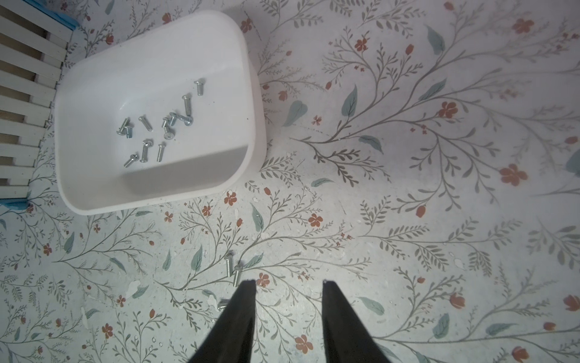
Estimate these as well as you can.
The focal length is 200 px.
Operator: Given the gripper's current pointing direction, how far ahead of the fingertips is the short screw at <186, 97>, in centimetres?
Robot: 21.4 centimetres
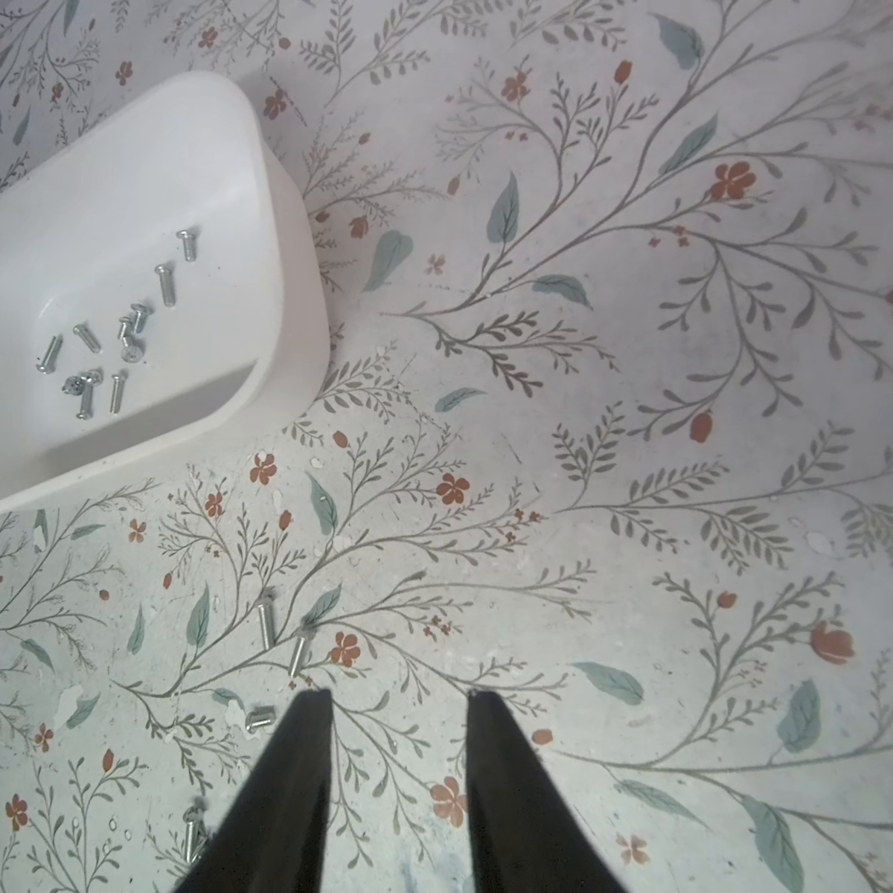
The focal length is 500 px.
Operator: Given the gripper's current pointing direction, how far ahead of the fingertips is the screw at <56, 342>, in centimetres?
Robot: 26.0 centimetres
